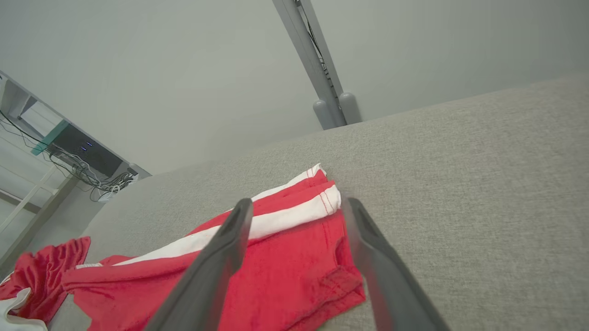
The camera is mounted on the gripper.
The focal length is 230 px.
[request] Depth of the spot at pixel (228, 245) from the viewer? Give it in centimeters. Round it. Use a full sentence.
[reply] Along the camera's viewing axis, the spot at pixel (228, 245) is 8 cm out.
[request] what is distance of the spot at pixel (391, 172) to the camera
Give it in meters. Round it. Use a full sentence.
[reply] In camera coordinates, the spot at pixel (391, 172) has a depth of 0.21 m.
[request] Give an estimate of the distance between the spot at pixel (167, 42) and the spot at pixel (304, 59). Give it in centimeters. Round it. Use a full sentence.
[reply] The estimated distance from the spot at pixel (304, 59) to the spot at pixel (167, 42) is 34 cm.
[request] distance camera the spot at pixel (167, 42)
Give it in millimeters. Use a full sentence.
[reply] Seen from the camera, the spot at pixel (167, 42) lies at a depth of 545 mm.
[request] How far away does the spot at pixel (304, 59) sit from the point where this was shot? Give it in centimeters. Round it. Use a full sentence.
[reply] In this image, the depth of the spot at pixel (304, 59) is roughly 52 cm.
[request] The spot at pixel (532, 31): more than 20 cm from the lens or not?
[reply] yes
